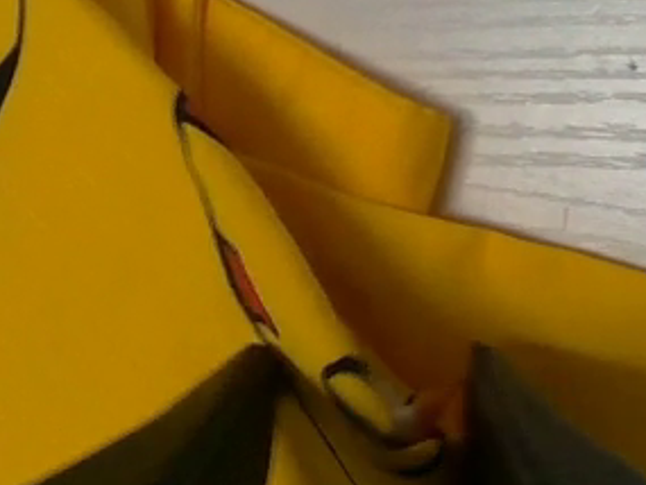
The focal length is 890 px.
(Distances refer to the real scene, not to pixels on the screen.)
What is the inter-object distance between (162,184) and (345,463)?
0.191 ft

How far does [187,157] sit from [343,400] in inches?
2.01

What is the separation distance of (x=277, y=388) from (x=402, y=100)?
0.055 metres

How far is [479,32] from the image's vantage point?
0.158m

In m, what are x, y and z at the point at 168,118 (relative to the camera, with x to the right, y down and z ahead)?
(-0.026, -0.021, 0.154)

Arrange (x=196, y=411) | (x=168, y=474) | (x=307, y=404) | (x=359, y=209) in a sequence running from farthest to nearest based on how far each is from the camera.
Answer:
1. (x=359, y=209)
2. (x=307, y=404)
3. (x=196, y=411)
4. (x=168, y=474)

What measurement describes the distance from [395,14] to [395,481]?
87mm

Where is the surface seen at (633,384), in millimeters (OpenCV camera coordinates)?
(50, 23, 140)

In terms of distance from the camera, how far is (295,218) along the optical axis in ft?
0.527

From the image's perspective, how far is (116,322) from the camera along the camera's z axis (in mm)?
165

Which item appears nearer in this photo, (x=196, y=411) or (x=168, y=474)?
(x=168, y=474)

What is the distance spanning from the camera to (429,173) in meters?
0.158

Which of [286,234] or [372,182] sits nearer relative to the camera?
[286,234]

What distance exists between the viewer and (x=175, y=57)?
0.177m

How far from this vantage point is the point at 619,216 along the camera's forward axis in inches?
5.71

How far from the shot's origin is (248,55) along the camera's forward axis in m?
0.174

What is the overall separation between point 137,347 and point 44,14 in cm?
6.3

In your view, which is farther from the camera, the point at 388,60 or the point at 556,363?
the point at 388,60

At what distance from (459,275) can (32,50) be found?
0.089m

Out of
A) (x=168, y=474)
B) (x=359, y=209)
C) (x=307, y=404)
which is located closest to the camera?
(x=168, y=474)

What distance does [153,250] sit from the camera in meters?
0.159

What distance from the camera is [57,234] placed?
171 millimetres

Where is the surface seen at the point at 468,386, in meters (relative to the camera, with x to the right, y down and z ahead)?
(0.023, 0.023, 0.139)
